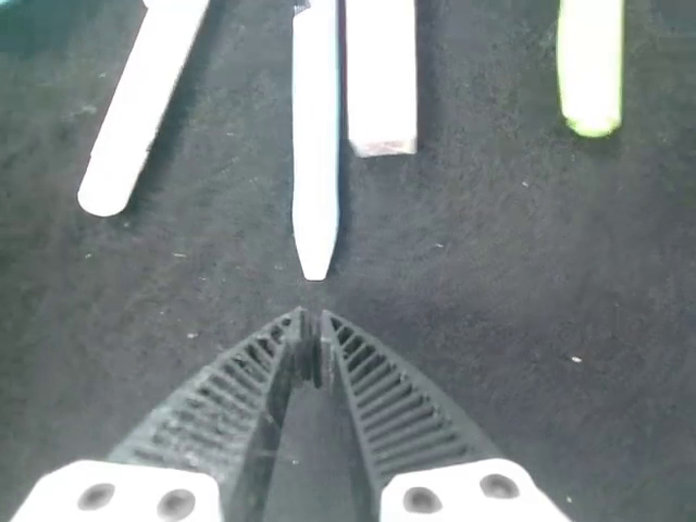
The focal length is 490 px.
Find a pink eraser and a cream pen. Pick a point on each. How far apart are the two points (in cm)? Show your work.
Pink eraser: at (382, 75), depth ≈ 14.3 cm
Cream pen: at (141, 104), depth ≈ 14.9 cm
Difference across the image ≈ 7.2 cm
Depth difference = 14.9 − 14.3 = 0.6 cm
Distance = √(difference across the image² + depth difference²) = √(7.2² + 0.6²) = 7.2 cm
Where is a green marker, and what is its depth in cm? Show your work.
Location: (591, 64)
Opposite edges: (557, 67), (622, 69)
Apparent span = √((622 − 557)² + (69 − 67)²) = 65 px
Actual span ≈ 1.8 cm
Distance from the camera = focal length × actual span / apparent span = 490 × 1.8 / 65 = 13.6 cm
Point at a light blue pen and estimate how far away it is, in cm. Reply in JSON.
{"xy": [315, 141], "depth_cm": 14.2}
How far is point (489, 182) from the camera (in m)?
0.143
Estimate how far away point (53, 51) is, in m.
0.154
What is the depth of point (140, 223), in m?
0.147
